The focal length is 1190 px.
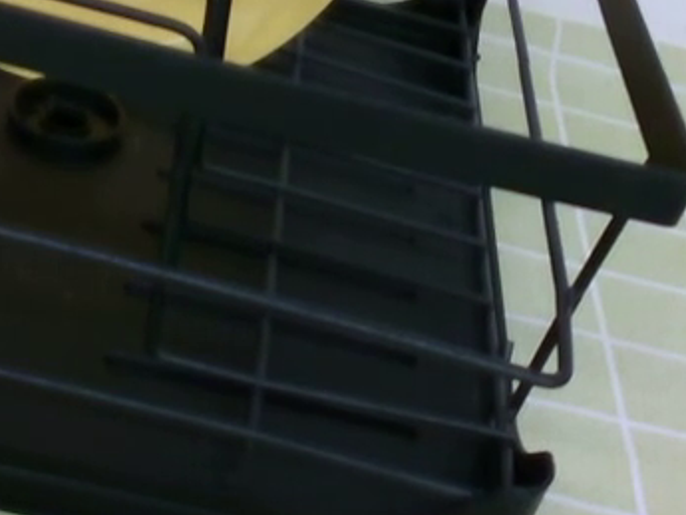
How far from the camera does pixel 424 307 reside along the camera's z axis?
0.407 meters

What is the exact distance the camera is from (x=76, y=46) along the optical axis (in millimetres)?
237

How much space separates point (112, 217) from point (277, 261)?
5.8 cm

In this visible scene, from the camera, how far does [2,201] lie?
0.391m

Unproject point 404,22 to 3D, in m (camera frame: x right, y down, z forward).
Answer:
(0.029, -0.110, 0.568)

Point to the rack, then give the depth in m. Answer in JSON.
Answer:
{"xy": [305, 102], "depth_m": 0.240}

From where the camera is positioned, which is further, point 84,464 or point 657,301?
point 657,301

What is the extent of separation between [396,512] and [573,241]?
0.685 ft

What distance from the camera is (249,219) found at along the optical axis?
1.369 ft

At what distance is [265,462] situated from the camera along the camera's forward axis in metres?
0.317

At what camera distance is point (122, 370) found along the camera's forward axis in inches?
13.61

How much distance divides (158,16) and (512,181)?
224mm

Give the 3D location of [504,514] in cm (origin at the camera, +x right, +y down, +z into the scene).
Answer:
(4.2, 6.7, 31.6)

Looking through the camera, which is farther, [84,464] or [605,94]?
[605,94]

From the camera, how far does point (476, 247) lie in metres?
0.439

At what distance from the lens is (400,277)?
412mm

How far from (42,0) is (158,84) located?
0.746ft

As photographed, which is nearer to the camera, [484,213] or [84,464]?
[84,464]
